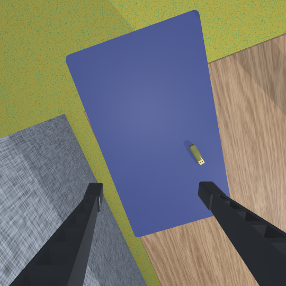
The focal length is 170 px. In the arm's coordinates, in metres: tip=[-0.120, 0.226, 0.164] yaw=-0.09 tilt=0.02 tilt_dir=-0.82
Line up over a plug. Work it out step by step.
Plug: pixel (196, 154)
Where the gripper would land: (131, 124)
Gap right in the picture: about 0.145 m
Gap up in the picture: about -0.065 m
Picture right, in the arm's axes = (cos(yaw), sin(yaw)) = (cos(-0.09), sin(-0.09)) = (0.996, -0.090)
Picture up, in the arm's axes = (-sin(yaw), cos(yaw)) = (0.090, 0.996)
Move = gap right * picture right + gap up * picture up = 0.145 * (0.996, -0.090) + (-0.065) * (0.090, 0.996) = (0.139, -0.078) m
Goal = tip + move = (-0.120, 0.226) + (0.139, -0.078) = (0.019, 0.148) m
Length of the move = sqrt(0.139^2 + (-0.078)^2) = 0.159 m
Lined up before moving (within 0.02 m)? 0.159 >= 0.02, so no
